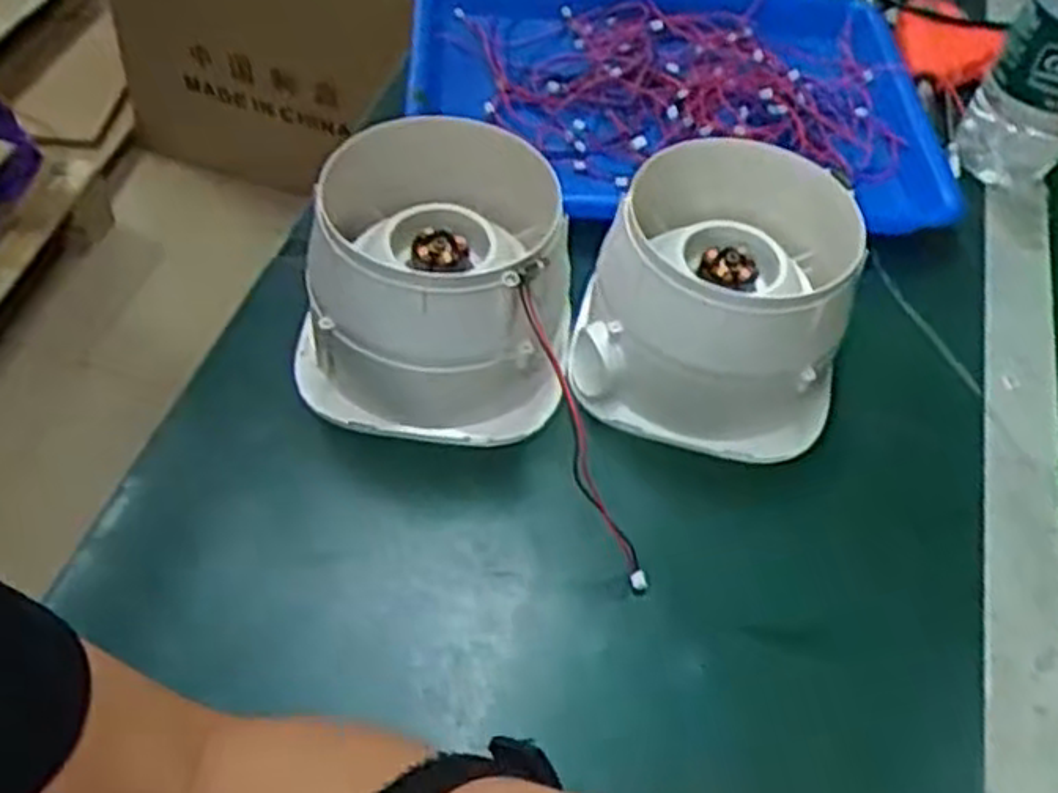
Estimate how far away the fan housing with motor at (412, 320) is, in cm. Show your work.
Edge pixels: (435, 116), (437, 443)
True size ≈ 16.4 cm
Size in the image = √((437 - 435)² + (443 - 116)²) = 327 px
Focal length ≈ 1040 px
Distance from the camera = focal length × true size / size in the image = 1040 × 16.4 / 327 = 52.2 cm
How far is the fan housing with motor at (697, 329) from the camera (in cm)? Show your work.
Edge pixels: (762, 142), (680, 447)
True size ≈ 16.1 cm
Size in the image = √((762 - 680)² + (447 - 142)²) = 316 px
Distance from the camera = focal length × true size / size in the image = 1040 × 16.1 / 316 = 53.0 cm
